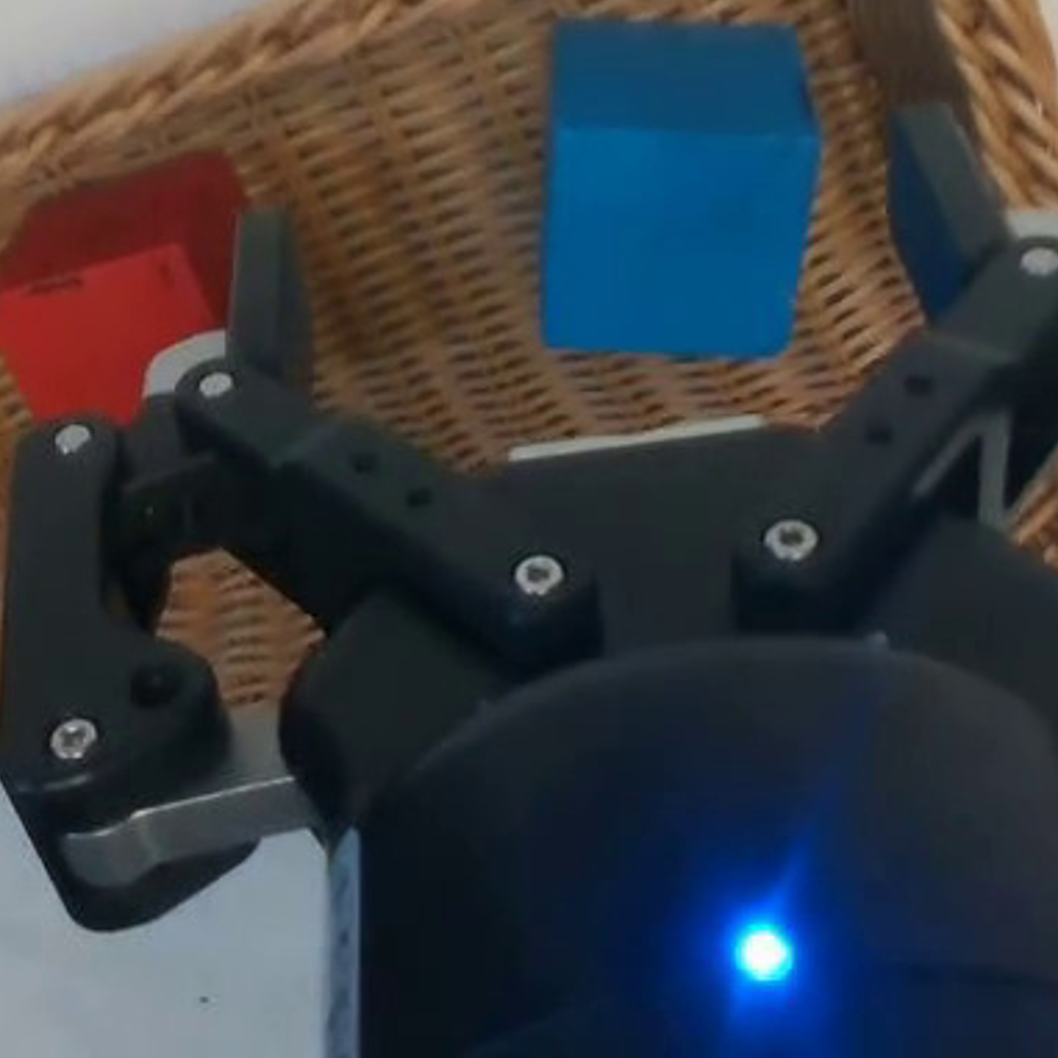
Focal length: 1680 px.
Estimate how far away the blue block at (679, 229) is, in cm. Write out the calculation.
Real size ≈ 6.7 cm
Endpoints: (674, 354), (688, 27)
Size in pixels = √((688 − 674)² + (354 − 27)²) = 327 px
Depth = focal length × real size ÷ size in pixels = 1680 × 6.7 ÷ 327 = 34.4 cm
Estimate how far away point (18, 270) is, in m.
0.36
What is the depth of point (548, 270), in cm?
33.6
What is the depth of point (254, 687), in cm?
45.2
